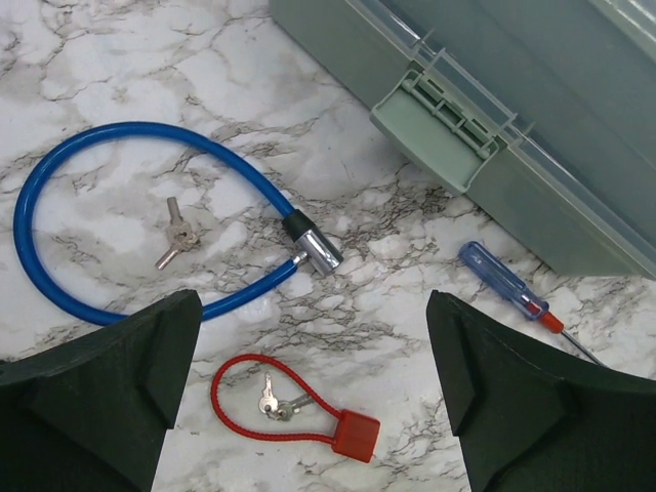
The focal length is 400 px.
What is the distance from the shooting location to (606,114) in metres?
0.240

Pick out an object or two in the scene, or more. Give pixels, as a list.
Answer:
- blue cable lock (122,231)
- red cable lock (298,421)

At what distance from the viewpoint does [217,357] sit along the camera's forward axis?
0.327 m

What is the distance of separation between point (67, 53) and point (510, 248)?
0.450 metres

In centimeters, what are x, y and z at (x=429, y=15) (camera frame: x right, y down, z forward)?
(6.5, -15.4, 26.2)

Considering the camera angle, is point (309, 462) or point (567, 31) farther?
point (309, 462)

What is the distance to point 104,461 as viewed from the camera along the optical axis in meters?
0.088

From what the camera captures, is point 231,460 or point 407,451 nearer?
point 231,460

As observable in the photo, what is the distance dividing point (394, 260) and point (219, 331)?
166mm

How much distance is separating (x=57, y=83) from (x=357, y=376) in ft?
1.189

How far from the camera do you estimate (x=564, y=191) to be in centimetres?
29.2

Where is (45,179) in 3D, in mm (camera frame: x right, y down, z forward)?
(-232, -58, 323)

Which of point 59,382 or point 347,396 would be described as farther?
point 347,396

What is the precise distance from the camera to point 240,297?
12.74 inches

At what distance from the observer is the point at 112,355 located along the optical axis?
0.091m

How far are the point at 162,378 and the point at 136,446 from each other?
1.9 cm

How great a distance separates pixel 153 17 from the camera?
1.222 ft

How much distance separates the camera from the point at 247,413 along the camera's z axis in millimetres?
324
